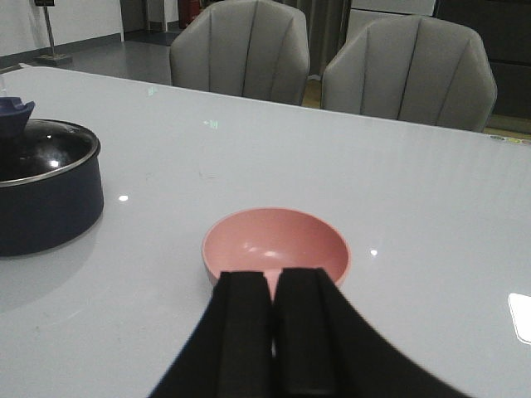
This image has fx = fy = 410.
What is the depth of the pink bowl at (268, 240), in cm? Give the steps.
Physical span ≈ 13.2 cm
Edge pixels: (205, 262), (342, 238)
Apparent span = √((342 − 205)² + (262 − 238)²) = 139 px
Depth = focal length × physical span / apparent span = 410 × 13.2 / 139 = 38.9 cm
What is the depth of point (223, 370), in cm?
7.8
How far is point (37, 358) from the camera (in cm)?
32.1
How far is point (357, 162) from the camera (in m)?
0.680
